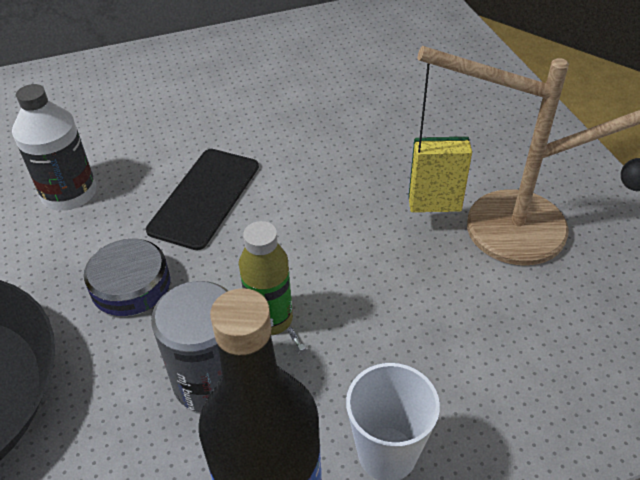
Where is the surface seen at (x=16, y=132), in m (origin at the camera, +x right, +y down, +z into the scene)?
(-0.332, -0.118, 0.774)

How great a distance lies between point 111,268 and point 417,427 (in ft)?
1.152

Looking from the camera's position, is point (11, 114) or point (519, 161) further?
point (11, 114)

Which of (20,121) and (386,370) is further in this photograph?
(20,121)

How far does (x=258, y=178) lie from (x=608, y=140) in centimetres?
164.4

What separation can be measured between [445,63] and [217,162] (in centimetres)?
35.3

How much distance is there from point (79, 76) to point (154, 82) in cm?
11.4

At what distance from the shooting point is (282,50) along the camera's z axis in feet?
3.496

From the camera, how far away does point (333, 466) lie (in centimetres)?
62.0

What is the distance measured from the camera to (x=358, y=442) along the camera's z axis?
0.571 meters

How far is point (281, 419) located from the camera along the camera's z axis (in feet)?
1.347

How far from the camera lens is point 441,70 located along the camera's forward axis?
3.352 ft

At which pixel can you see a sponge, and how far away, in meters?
[439, 174], 0.737 meters

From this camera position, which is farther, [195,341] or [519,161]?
[519,161]

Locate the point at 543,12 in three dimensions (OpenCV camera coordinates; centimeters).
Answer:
(79.6, -81.0, 251.8)

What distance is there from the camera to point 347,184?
2.833ft

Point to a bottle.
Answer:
[52,151]

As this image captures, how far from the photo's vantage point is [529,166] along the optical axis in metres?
0.728

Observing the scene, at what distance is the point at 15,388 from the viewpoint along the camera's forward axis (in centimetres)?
67.5
